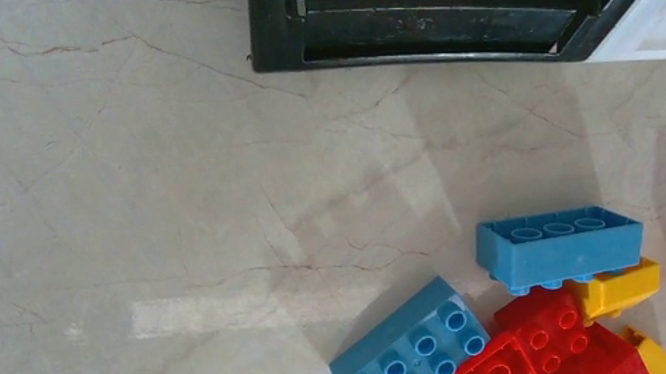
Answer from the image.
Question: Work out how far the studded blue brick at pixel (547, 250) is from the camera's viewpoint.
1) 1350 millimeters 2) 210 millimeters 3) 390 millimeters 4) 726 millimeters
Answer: 2

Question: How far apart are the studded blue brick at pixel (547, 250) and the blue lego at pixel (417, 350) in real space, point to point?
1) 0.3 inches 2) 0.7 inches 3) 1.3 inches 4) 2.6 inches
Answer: 4

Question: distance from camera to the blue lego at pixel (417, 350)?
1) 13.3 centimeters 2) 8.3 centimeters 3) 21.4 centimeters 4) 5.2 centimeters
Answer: 3

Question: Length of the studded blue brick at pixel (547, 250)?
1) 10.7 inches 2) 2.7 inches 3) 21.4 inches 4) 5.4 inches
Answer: 2

